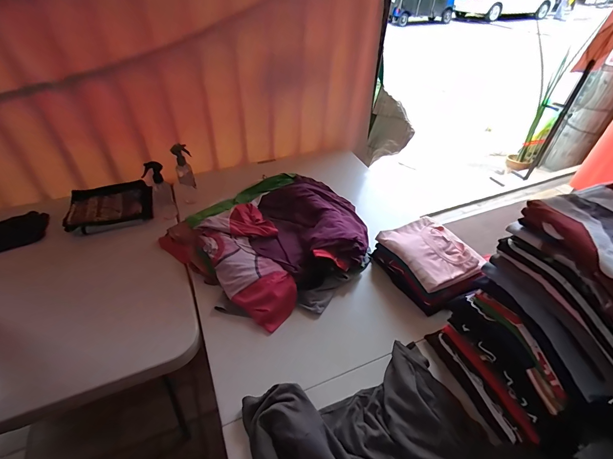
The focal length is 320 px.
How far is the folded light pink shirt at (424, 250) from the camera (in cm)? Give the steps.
Opposite edges: (375, 239), (486, 260)
True span ≈ 29.7 cm
Span in pixels = √((486 - 375)² + (260 - 239)²) = 113 px
Depth = focal length · true span / span in pixels = 320 · 29.7 / 113 = 84.1 cm
